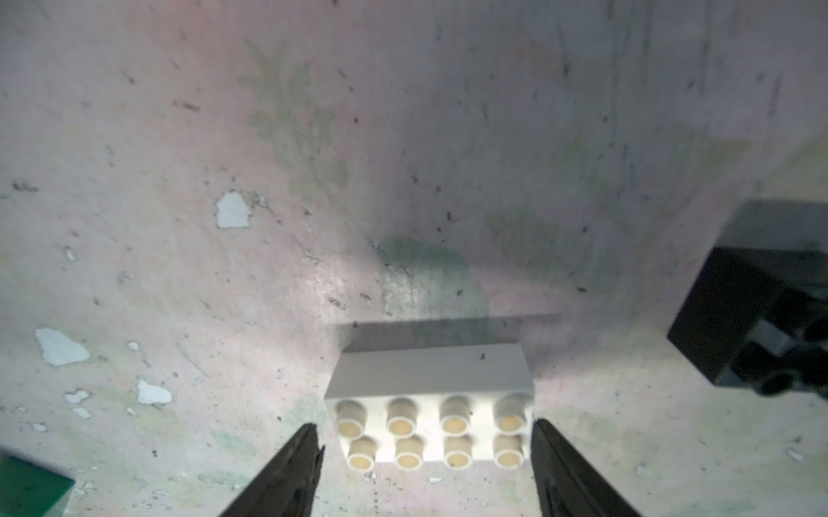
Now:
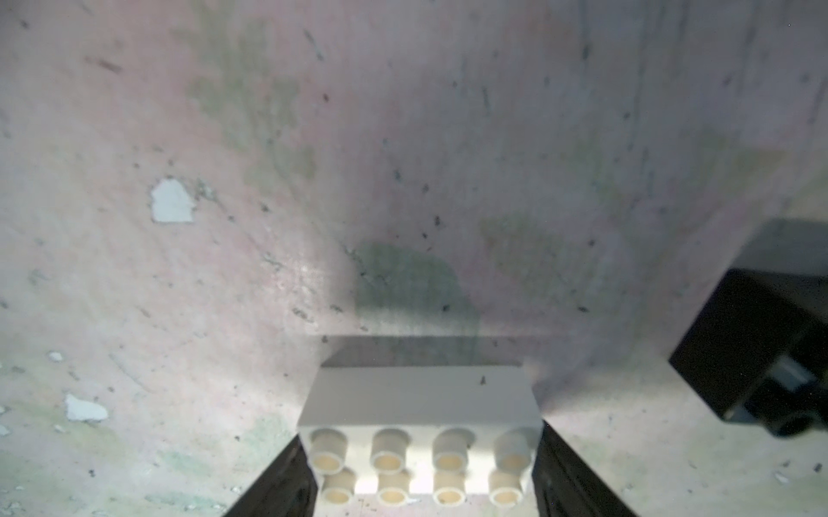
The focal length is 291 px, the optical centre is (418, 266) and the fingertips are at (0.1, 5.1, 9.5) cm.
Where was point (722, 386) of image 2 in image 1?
[713, 354]
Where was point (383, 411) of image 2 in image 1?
[397, 384]
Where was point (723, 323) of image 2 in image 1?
[711, 297]
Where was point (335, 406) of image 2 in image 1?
[357, 381]
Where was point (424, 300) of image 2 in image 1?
[440, 286]
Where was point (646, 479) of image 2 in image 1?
[658, 457]
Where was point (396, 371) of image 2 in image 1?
[414, 352]
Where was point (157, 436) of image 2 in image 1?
[211, 417]
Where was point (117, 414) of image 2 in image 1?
[179, 397]
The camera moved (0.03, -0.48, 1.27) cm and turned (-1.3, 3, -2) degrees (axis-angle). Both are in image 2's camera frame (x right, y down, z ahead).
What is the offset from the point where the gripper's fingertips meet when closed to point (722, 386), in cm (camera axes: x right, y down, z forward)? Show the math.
Same point in image 1: (713, 354)
Lens distortion: small
Without the rotation = (713, 354) rotated by (1.3, -3, 2) degrees = (679, 352)
Parallax in x = 679 − 722 = -43 px
Pixels from centre = 679 − 418 = 261 px
Depth = (focal length × move right − pixels from centre × move ahead) / parallax = (291 × 0.03 − 261 × 1.27) / (-43) = (8.73 − 331.47) / (-43) = -322.74 / (-43) = 7.5 cm
Right of the camera ≈ 7.9 cm
Down from the camera ≈ 2.9 cm
From the fingertips = (right, down, depth) − fingertips = (7.9, 2.9, 7.5) − (0.1, 5.1, 9.5) = (7.8, -2.2, -2.0) cm
Would the fingertips close on that exact spot? no
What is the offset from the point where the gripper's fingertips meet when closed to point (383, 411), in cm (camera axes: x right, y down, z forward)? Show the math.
Same point in image 1: (397, 384)
Lens distortion: small
Without the rotation = (397, 384) rotated by (1.3, -3, 2) degrees = (378, 376)
Parallax in y = 376 − 411 = -35 px
Pixels from centre = 376 − 266 = 110 px
Depth = (focal length × move down − pixels from centre × move ahead) / parallax = (291 × (-0.48) − 110 × 1.27) / (-35) = (-139.68 − 139.7) / (-35) = -279.38 / (-35) = 8.0 cm
Right of the camera ≈ -1.0 cm
Down from the camera ≈ 3.7 cm
From the fingertips = (right, down, depth) − fingertips = (-1.0, 3.7, 8.0) − (0.1, 5.1, 9.5) = (-1.1, -1.4, -1.5) cm
Would the fingertips close on that exact spot? no
